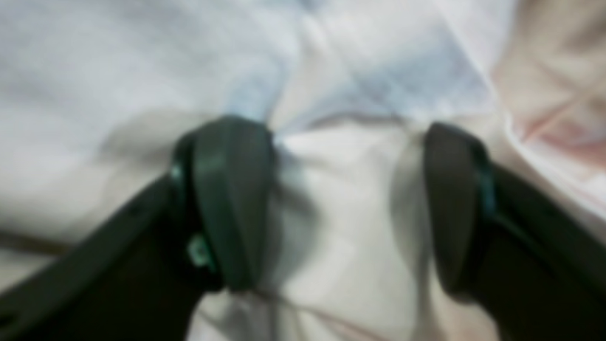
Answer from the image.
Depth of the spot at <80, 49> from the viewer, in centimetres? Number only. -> 10.5
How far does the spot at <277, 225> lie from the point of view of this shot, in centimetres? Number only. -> 10.8
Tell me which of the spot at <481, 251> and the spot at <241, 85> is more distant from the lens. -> spot at <241, 85>
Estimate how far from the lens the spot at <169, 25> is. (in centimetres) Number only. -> 10.2
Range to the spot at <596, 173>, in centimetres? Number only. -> 9.7
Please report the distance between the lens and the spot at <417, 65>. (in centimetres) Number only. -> 9.7
